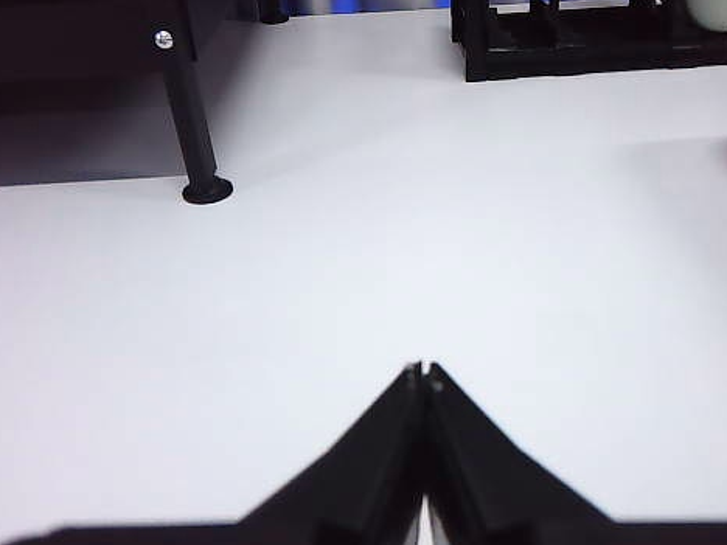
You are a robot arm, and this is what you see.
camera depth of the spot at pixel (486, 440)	10 centimeters
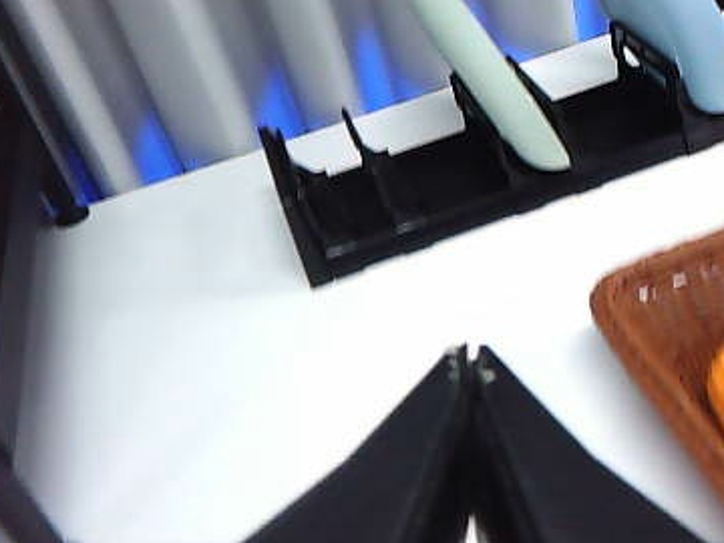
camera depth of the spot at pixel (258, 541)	8 centimeters
